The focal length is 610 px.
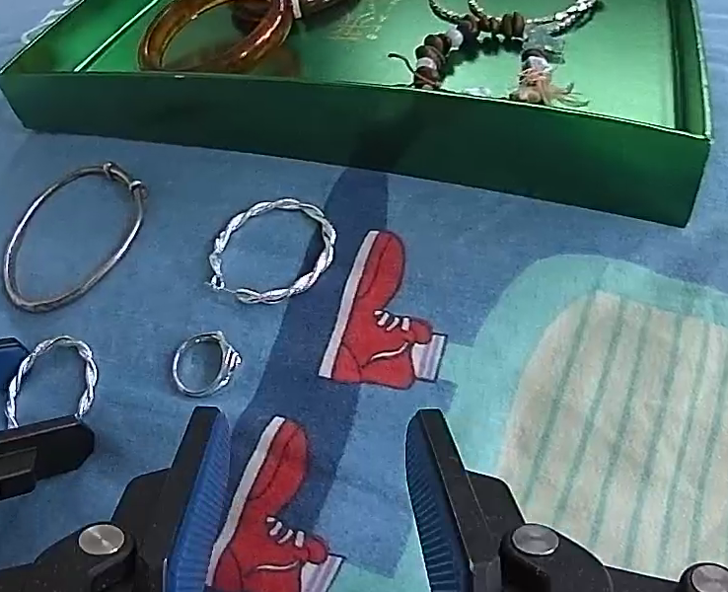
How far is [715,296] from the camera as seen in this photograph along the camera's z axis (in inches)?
5.99

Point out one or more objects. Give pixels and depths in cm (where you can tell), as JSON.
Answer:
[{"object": "small silver ring", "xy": [178, 372]}, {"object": "large plain silver bangle", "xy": [13, 273]}, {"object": "green tray", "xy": [353, 145], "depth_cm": 19.7}, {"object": "twisted silver bangle", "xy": [89, 382]}]

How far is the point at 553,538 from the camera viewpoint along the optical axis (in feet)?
0.26

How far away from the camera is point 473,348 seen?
159 mm

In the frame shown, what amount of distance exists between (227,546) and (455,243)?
0.11m

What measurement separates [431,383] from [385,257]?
42mm

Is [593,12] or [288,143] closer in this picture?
[288,143]

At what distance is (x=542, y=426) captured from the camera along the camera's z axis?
14.4 centimetres

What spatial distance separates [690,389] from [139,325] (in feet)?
0.53

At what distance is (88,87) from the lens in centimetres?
22.4

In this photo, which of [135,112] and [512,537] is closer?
[512,537]

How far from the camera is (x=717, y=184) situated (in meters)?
0.17

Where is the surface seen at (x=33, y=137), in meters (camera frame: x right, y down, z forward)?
(-0.166, -0.079, 0.267)

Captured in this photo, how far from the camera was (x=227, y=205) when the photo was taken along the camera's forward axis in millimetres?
204

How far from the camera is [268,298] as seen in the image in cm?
17.7

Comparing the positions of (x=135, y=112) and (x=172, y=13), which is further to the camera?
(x=172, y=13)

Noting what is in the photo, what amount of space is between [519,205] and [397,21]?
130 millimetres

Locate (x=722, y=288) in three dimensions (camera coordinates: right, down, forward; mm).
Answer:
(103, -1, 153)
